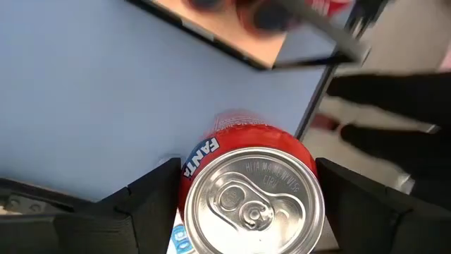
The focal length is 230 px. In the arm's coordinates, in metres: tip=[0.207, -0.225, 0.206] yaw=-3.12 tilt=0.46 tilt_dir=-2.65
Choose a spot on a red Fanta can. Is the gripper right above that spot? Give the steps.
Red Fanta can: at (250, 194)
Where the gripper would land: (248, 169)
Offset right in the picture ≈ -0.006 m
Offset up in the picture ≈ -0.007 m
Picture right, in the arm's axes = (cos(yaw), sin(yaw)) = (cos(-3.12), sin(-3.12)) = (-1.000, -0.022)
Picture up, in the arm's axes = (-sin(yaw), cos(yaw)) = (0.022, -1.000)
Move = offset right × picture right + offset up × picture up = -0.006 × (-1.000, -0.022) + (-0.007) × (0.022, -1.000) = (0.006, 0.007) m
New position = tip + move = (0.207, -0.225) + (0.006, 0.007) = (0.213, -0.218) m
Length of the move = √(0.006² + 0.007²) = 0.009 m
Lined up (within 0.02 m)? 0.009 < 0.02, so yes
